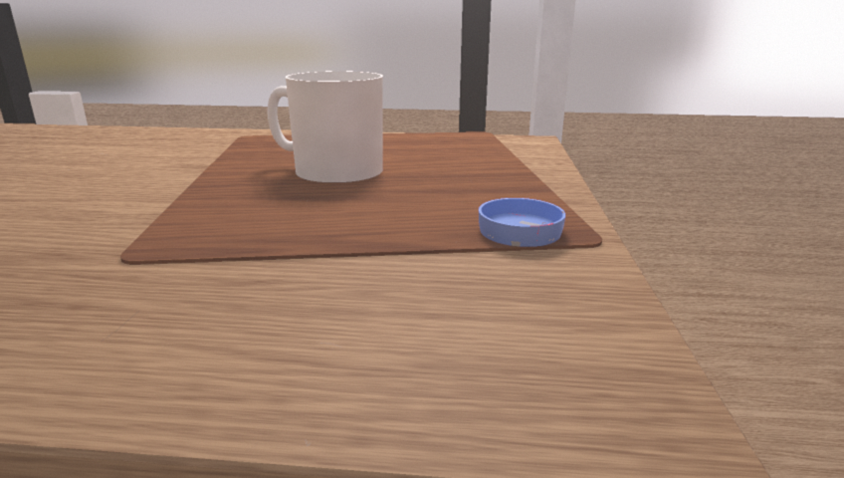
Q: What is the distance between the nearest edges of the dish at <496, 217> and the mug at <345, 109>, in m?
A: 0.15
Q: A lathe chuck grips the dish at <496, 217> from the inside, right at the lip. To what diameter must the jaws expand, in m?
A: 0.06
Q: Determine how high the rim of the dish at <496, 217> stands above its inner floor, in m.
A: 0.01
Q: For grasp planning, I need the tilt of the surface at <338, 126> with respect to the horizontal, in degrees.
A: 89
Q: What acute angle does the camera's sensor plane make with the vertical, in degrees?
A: 22
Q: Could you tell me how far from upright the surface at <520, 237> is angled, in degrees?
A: 7
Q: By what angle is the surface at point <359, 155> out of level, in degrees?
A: 89
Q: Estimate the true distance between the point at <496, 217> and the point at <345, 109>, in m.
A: 0.18
